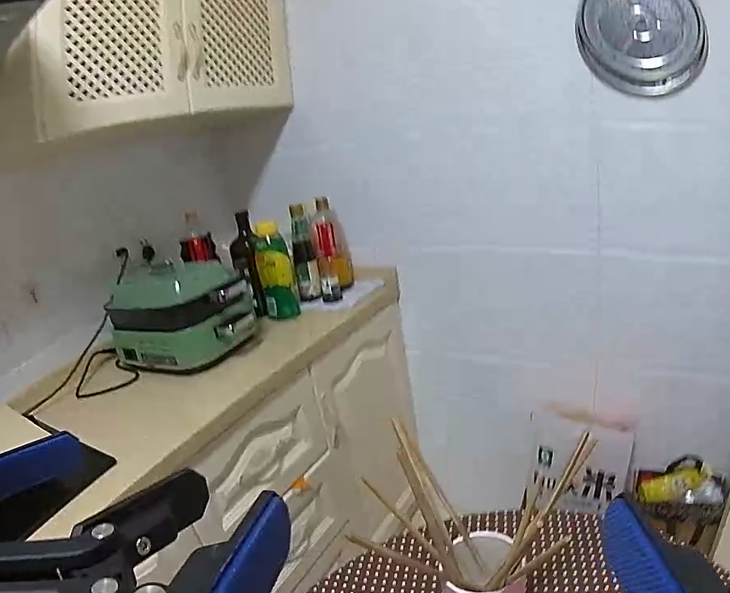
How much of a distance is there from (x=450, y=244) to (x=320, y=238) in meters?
0.330

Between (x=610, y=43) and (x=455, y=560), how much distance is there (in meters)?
1.008

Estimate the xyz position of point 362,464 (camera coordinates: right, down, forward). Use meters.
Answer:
(-0.013, 0.419, 1.208)

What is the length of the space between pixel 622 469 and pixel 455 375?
1.696 ft

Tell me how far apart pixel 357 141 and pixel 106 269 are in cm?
72.1

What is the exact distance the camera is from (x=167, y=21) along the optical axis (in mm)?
927

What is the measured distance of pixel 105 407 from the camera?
894mm

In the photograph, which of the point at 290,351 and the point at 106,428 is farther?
the point at 290,351

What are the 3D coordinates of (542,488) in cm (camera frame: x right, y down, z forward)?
(43.7, 47.6, 112.1)

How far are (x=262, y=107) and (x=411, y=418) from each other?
0.972m

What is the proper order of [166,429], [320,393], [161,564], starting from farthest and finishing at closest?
[320,393] → [166,429] → [161,564]

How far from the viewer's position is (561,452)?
106.1 cm

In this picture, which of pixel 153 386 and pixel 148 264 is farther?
pixel 148 264

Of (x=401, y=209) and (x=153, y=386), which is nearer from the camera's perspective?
(x=153, y=386)

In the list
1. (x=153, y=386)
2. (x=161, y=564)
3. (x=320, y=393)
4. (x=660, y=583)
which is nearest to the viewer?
(x=660, y=583)

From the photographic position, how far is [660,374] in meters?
1.028

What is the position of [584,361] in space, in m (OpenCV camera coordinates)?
(0.533, 0.151, 1.126)

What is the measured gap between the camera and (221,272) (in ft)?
3.313

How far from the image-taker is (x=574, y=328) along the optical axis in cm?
111.4

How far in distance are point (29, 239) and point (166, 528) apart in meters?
1.152

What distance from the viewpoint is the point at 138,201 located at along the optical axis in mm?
1245

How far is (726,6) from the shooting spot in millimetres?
700

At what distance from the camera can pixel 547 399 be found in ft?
3.966
